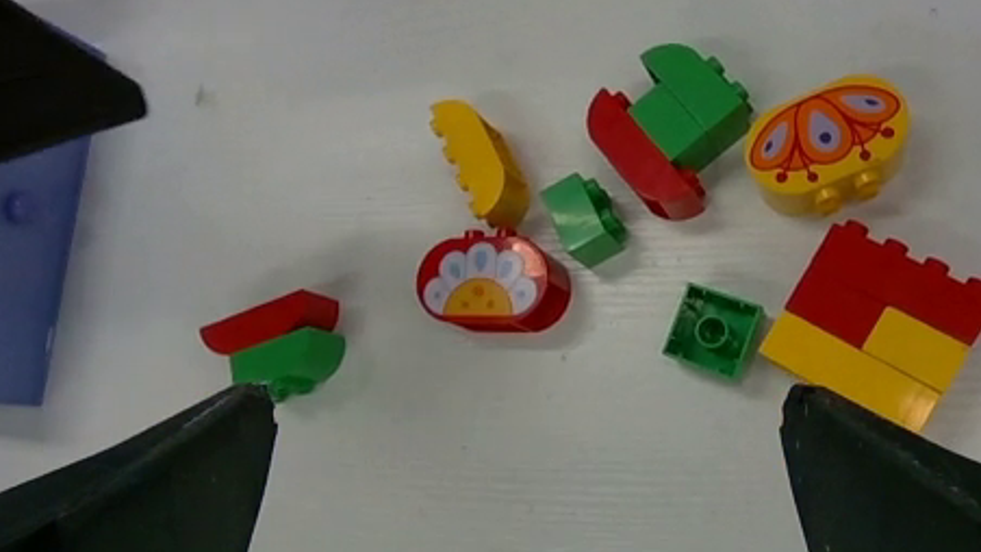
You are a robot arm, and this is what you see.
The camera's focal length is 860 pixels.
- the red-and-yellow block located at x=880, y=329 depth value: 310 millimeters
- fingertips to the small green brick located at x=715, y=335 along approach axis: 134 millimeters
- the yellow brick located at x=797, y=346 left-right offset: right 102 millimeters
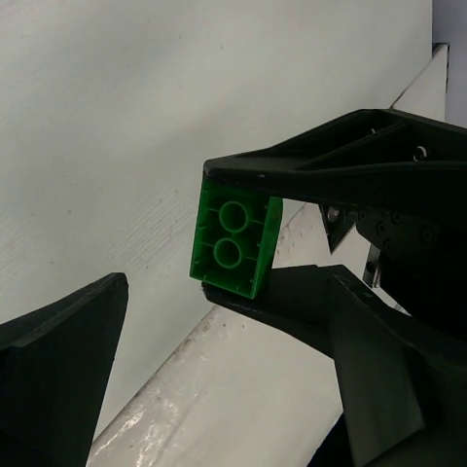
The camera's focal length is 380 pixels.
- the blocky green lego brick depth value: 156 millimeters
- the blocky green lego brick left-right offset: right 6 millimeters
